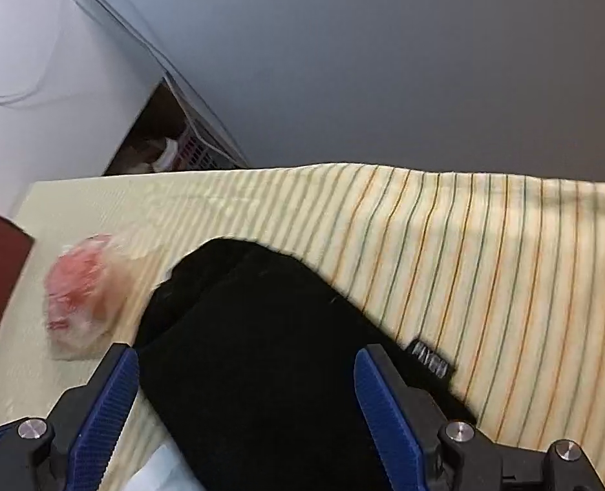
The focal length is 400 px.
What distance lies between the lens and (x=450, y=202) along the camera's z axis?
193 millimetres

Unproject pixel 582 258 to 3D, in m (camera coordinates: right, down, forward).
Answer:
(0.128, 0.005, 0.150)

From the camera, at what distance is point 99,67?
0.58 metres

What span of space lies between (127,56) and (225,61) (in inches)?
7.46

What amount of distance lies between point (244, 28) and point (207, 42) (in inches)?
3.41

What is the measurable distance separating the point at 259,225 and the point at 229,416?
4.72 inches

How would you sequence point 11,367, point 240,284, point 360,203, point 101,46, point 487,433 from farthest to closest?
point 101,46 > point 11,367 > point 360,203 > point 240,284 > point 487,433

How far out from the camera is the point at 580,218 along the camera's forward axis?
157 millimetres

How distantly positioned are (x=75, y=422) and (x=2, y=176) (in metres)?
0.59

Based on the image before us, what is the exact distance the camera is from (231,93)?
2.317 ft

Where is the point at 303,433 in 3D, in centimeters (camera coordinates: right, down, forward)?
(0.2, 7.1, 14.2)

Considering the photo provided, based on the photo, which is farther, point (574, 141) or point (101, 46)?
point (101, 46)

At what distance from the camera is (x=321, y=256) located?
0.21 metres

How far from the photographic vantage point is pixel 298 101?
2.201 feet

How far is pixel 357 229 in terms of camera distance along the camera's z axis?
20.9cm

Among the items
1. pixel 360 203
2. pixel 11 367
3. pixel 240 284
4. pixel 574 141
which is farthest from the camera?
pixel 574 141

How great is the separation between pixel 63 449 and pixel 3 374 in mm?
341

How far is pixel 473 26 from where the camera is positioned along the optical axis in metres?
0.41

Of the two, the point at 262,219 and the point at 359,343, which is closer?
the point at 359,343

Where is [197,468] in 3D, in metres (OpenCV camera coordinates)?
(-0.041, 0.094, 0.145)

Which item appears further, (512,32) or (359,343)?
(512,32)

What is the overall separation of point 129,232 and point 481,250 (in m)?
0.25

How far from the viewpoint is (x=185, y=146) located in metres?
0.81
